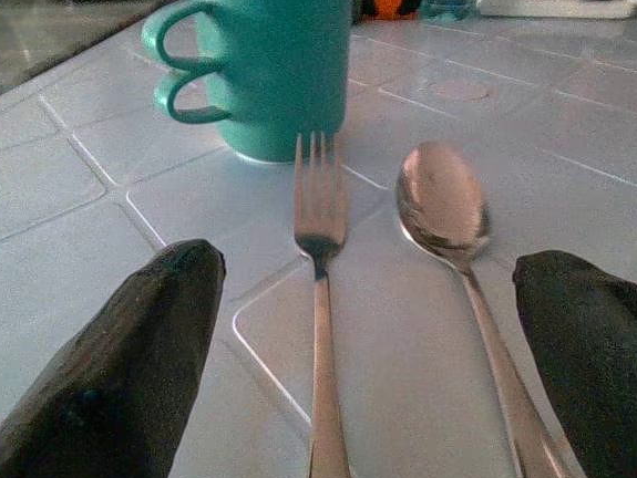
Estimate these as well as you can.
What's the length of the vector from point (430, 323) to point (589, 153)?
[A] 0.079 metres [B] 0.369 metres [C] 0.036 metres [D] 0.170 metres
D
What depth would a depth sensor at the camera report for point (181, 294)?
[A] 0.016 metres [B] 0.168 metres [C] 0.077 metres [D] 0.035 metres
C
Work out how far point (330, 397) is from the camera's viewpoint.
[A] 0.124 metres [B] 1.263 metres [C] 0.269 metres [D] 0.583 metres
A
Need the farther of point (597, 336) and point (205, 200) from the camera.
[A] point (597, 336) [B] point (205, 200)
B
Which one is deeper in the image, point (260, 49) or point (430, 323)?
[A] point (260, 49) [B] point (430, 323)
A
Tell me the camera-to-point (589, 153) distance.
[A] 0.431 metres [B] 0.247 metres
B
